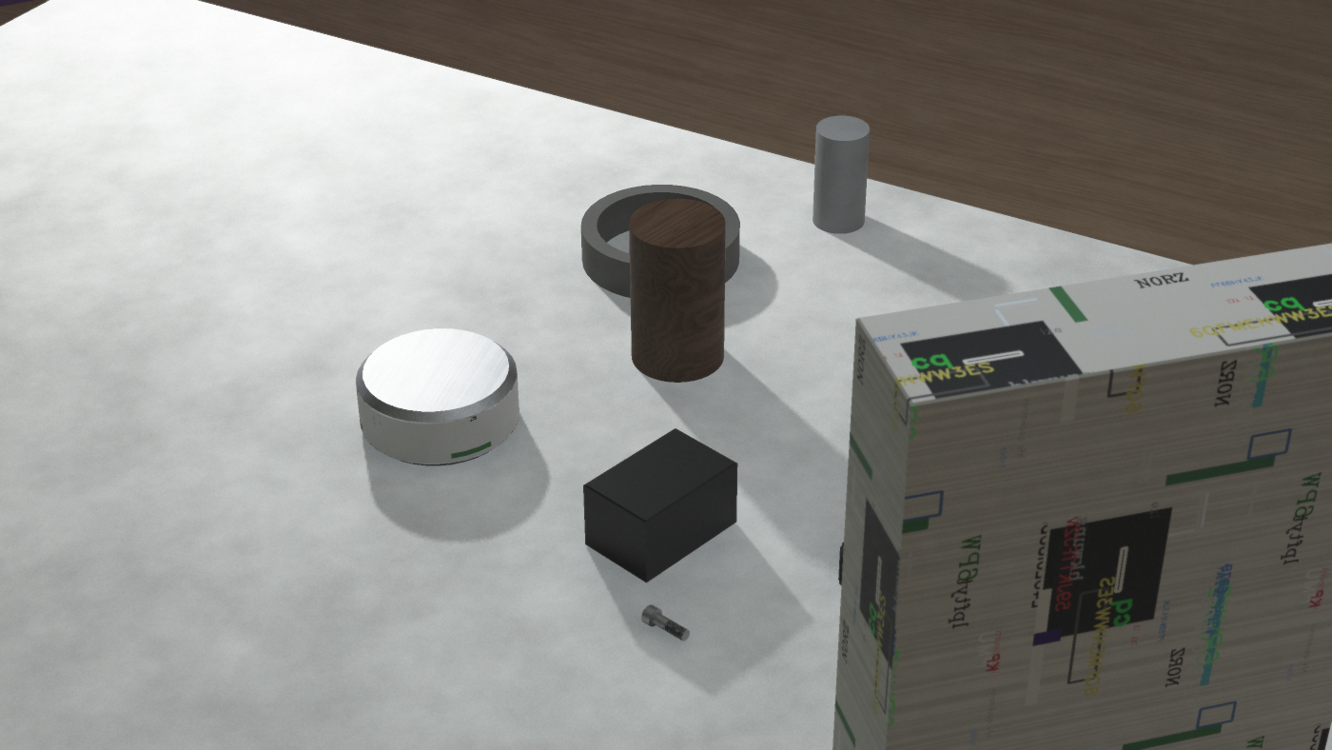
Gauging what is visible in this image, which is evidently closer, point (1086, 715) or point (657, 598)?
point (1086, 715)

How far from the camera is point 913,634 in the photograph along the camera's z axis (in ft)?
2.360

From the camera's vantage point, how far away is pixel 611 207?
1.276 metres

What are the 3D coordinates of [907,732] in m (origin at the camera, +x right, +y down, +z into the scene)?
(0.085, 0.126, 0.746)

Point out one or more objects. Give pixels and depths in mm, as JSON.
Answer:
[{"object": "box", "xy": [660, 504], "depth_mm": 1011}, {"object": "bolt", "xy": [663, 622], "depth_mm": 989}]

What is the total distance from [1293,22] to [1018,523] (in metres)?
2.866

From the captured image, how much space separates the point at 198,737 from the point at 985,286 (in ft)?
1.779

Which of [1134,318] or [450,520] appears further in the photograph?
[450,520]

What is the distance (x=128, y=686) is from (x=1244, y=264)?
0.537 m

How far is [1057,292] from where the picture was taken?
715 mm

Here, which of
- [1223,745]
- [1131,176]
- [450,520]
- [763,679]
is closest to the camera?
[1223,745]

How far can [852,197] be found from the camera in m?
1.278

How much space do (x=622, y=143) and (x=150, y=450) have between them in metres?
0.414

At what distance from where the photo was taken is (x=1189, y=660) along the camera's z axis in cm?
76.5

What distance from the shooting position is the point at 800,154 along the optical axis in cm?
301.4

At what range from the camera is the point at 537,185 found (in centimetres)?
134.3

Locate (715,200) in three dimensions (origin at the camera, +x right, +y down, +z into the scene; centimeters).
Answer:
(3.0, -10.6, 127.8)

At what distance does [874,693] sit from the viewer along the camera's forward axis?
750 mm
